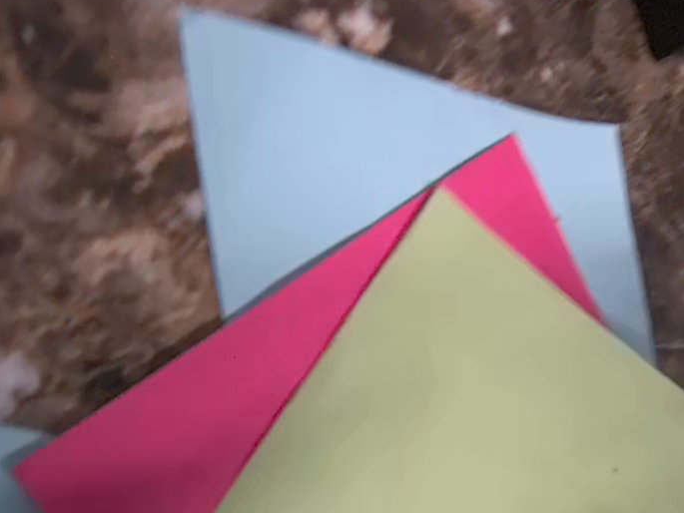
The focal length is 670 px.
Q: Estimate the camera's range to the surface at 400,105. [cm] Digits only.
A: 18.1
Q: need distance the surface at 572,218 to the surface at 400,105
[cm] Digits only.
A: 6.9
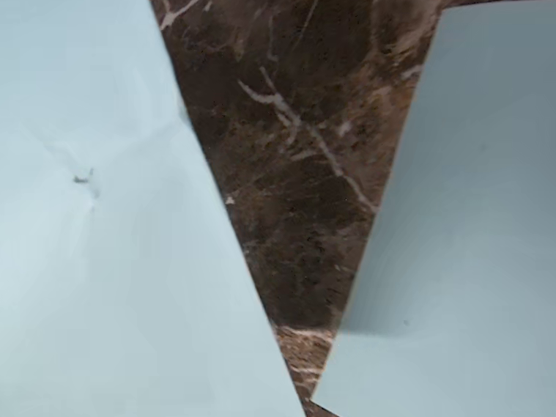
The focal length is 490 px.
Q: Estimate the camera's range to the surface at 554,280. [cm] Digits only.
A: 21.8
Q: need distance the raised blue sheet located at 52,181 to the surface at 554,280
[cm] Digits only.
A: 20.3
